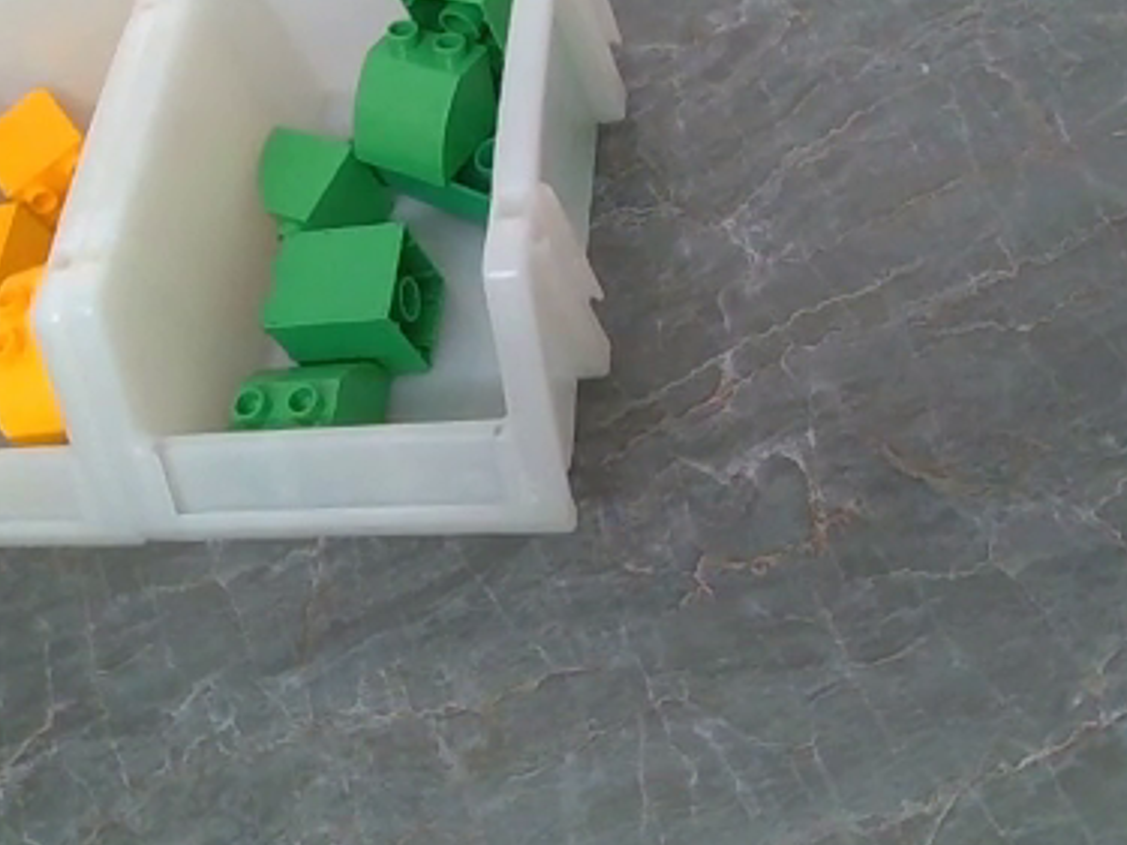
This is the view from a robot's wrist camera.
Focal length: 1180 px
Q1. How much is the width of the green brick at pixel (317,184) (mm)?
A1. 35 millimetres

Q2. How far is the green lego at pixel (356,290) located from the green brick at pixel (317,184) (mm)?
A2. 45 millimetres

